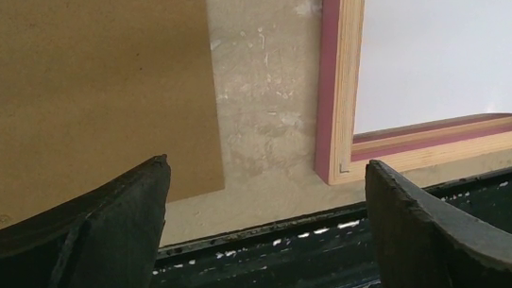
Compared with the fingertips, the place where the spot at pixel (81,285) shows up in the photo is lower.
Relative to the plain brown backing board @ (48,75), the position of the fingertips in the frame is lower.
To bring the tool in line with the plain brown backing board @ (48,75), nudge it left.
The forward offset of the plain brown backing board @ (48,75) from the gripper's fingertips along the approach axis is 5.3 centimetres.
